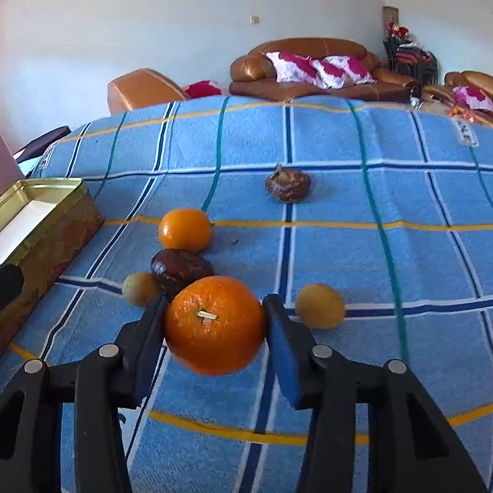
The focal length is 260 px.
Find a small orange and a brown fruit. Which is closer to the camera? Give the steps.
Small orange: pixel (185, 228), depth ~ 18.9 cm
Brown fruit: pixel (175, 269), depth ~ 15.9 cm
Depths: 15.9 < 18.9
Closer to the camera: brown fruit
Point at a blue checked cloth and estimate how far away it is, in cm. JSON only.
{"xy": [424, 217], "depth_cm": 17.6}
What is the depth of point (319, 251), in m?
0.180
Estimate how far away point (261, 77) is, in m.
2.025
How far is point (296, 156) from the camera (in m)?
0.249
